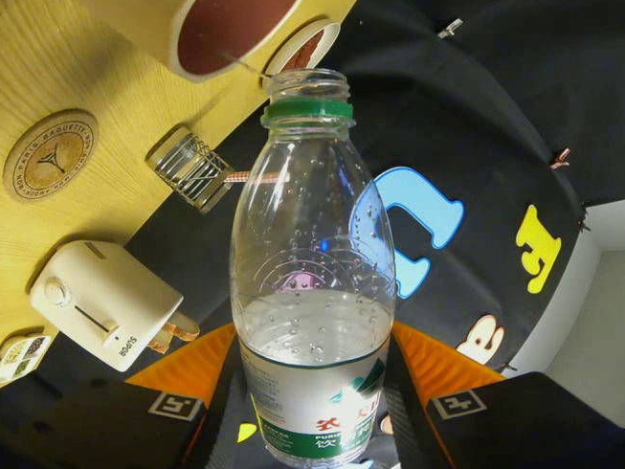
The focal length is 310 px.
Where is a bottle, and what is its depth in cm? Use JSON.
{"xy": [311, 261], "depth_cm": 8.9}
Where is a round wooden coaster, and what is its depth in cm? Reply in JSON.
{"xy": [52, 151], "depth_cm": 18.0}
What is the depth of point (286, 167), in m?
0.095
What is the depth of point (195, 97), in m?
0.369
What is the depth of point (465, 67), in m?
0.925
